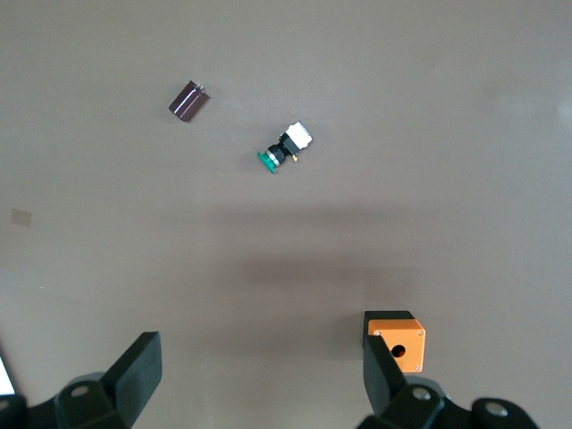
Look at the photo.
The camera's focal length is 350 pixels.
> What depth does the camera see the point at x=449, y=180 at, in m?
0.528
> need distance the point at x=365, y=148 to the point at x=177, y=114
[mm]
276
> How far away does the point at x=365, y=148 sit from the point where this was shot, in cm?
51.7
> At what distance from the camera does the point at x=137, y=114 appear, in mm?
505
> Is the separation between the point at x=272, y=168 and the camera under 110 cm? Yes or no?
Yes.
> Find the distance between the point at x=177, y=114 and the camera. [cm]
48.7
